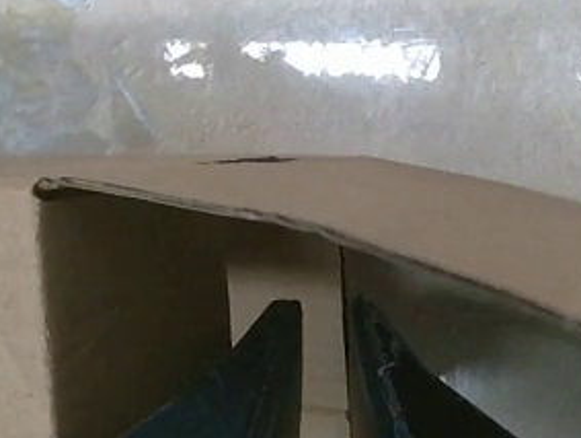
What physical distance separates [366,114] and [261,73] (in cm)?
2.9

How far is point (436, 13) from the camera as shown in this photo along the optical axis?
0.175 meters

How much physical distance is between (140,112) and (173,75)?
0.014m

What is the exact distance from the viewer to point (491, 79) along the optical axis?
0.171 meters

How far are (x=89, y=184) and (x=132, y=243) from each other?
0.063 ft

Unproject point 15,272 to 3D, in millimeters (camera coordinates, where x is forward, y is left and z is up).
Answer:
(107, 36, -7)

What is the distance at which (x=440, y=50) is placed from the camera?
17.5 cm

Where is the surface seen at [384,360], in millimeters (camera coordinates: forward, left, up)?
(110, -13, -19)

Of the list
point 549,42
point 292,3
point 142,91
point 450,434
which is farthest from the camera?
point 142,91

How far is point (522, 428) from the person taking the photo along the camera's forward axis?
17.4 centimetres

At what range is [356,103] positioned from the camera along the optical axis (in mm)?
185

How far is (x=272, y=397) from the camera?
0.322 ft

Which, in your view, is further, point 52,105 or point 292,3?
point 52,105

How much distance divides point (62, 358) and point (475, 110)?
4.06 inches

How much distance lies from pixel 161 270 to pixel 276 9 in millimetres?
81

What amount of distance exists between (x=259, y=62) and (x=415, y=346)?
7.7 cm

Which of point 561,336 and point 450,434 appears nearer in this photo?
point 450,434

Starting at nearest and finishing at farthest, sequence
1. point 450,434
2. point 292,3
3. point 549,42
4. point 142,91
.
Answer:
1. point 450,434
2. point 549,42
3. point 292,3
4. point 142,91

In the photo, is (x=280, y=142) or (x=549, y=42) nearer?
(x=549, y=42)

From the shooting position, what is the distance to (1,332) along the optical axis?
0.110 meters

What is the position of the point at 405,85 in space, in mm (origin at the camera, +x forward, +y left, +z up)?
(180, -26, 30)

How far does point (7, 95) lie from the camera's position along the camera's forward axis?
0.232 meters

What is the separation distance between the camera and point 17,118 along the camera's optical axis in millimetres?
231
